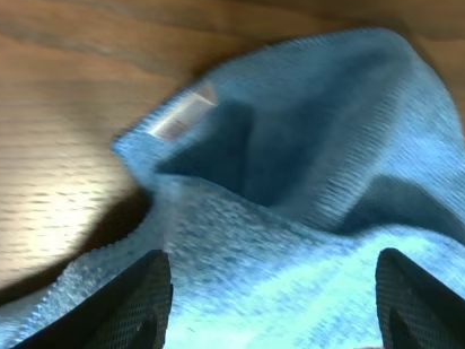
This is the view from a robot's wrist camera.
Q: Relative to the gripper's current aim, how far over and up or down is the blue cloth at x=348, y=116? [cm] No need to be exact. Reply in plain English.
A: The move is 3 cm to the right and 2 cm up.
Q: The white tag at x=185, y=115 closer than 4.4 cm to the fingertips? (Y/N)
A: N
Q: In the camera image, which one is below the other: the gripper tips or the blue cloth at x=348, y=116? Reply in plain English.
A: In the camera image, the gripper tips are below the blue cloth at x=348, y=116.
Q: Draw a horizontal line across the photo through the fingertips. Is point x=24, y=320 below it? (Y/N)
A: Y.
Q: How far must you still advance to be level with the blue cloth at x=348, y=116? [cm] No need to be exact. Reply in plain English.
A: Around 7 cm forward.
